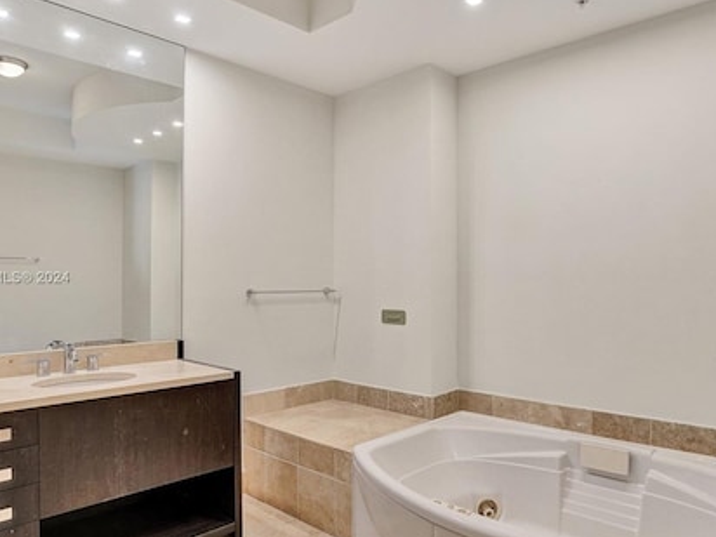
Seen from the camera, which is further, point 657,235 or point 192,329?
point 192,329

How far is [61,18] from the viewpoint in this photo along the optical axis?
265 centimetres

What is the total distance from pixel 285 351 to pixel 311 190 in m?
1.03

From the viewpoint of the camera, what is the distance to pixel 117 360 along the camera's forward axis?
2828mm

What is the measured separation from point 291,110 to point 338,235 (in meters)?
0.83

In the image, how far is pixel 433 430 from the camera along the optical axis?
2810 mm

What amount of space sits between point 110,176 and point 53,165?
248mm

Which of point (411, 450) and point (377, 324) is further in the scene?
point (377, 324)

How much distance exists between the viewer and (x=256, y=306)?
3329 mm

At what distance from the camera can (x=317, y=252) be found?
3.65 m

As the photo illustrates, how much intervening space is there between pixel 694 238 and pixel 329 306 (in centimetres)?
217

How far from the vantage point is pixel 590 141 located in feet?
8.94

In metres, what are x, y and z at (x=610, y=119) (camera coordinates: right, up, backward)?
(1.23, 0.73, -2.65)

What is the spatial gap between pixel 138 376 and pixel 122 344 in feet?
1.22

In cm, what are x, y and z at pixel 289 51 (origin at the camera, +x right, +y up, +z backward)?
(-36, 116, -307)

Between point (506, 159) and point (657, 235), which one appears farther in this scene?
point (506, 159)

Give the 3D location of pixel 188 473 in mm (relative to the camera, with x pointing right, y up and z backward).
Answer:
(-716, -877, -2452)

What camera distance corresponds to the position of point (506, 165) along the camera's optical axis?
3067mm

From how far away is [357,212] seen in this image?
3603 mm

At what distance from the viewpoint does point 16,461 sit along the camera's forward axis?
203 cm

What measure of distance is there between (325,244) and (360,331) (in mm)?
618
